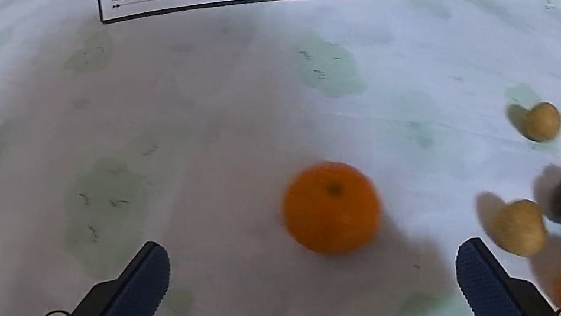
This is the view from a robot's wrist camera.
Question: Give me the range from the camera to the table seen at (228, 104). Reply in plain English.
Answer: In this image, the depth of the table is roughly 21 cm.

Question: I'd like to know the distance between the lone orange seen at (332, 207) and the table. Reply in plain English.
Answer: The lone orange and the table are 11 cm apart.

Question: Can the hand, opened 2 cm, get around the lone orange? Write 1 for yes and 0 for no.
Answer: 0

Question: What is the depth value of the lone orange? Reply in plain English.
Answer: The camera sees the lone orange at a depth of 13 cm.

